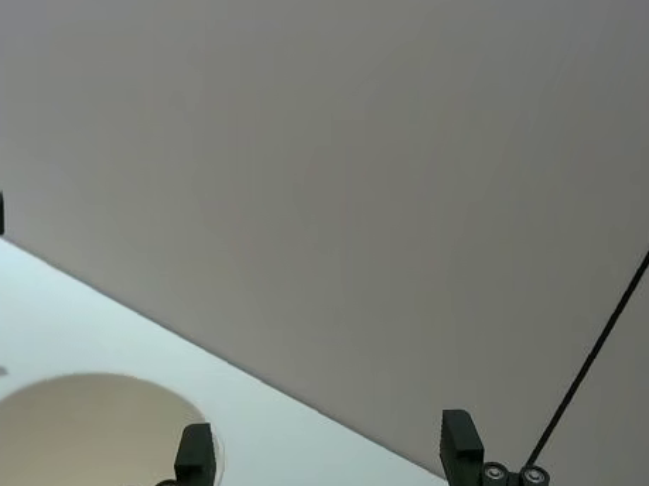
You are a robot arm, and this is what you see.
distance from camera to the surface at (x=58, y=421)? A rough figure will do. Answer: 23 cm
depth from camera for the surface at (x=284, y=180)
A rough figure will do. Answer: 41 cm
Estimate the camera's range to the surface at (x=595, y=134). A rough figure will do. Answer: 32 cm
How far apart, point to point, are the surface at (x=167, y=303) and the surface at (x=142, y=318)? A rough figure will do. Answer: 3 cm
